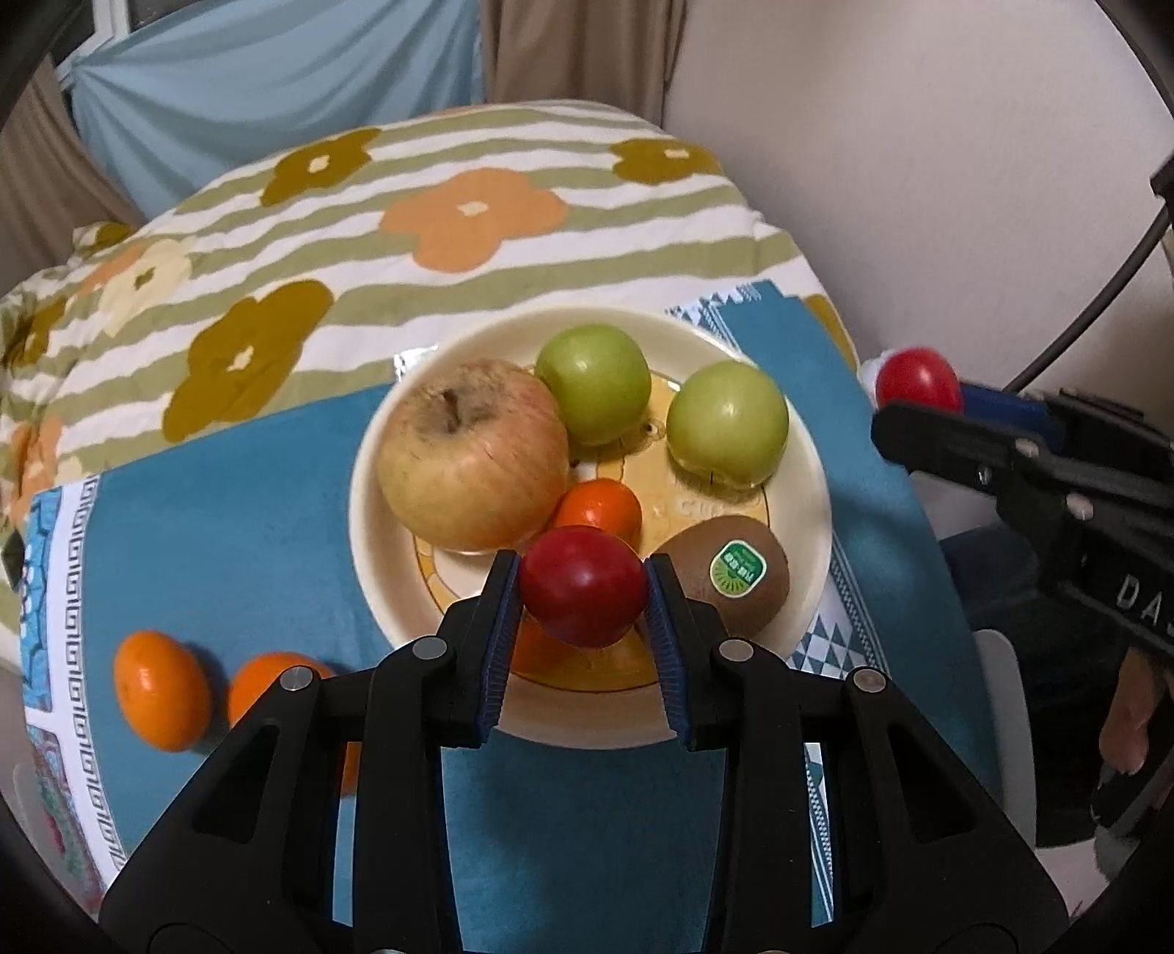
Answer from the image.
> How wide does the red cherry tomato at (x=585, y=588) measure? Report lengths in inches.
About 1.3 inches
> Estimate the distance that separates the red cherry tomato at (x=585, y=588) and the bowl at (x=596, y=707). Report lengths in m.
About 0.075 meters
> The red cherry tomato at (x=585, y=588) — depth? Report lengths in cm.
About 10.2 centimeters
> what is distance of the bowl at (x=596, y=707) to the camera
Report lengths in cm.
About 14.5 centimeters
